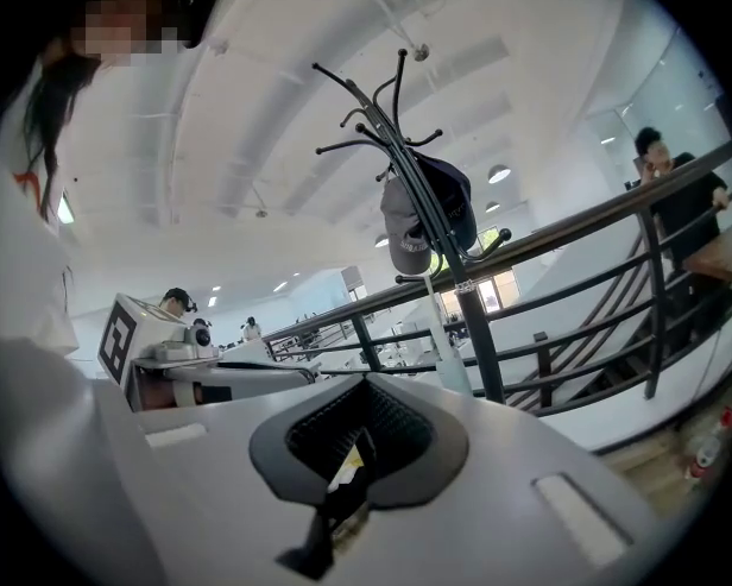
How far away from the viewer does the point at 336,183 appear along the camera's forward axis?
11.558 feet

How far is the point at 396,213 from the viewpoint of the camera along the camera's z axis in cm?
42.2

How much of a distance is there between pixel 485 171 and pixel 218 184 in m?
6.085

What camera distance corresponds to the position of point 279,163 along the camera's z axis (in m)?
2.426

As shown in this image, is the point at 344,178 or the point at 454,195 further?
the point at 344,178

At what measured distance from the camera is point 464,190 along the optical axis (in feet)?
1.077

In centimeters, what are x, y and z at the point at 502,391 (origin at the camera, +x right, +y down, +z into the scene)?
(34.0, 25.0, 35.7)

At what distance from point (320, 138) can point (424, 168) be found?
3039mm

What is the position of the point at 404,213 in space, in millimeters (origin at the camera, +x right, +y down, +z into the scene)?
(95, -195, 412)

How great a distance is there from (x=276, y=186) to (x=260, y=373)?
379.2 centimetres

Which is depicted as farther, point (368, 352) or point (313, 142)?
point (313, 142)

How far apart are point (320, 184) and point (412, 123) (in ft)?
7.172

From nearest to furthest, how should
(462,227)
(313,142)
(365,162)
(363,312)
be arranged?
1. (462,227)
2. (363,312)
3. (313,142)
4. (365,162)

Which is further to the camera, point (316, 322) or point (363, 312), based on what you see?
point (316, 322)

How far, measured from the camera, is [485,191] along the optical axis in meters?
4.530

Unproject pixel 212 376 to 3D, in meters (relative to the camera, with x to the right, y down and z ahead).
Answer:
(-0.099, 0.054, 0.089)

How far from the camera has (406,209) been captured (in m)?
0.406

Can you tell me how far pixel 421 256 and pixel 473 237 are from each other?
0.156m

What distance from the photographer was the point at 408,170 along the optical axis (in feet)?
1.218

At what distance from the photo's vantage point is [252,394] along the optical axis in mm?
99

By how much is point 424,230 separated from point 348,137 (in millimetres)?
3270

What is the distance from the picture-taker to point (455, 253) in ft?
1.191

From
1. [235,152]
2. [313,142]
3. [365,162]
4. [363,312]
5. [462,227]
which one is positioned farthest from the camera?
[365,162]
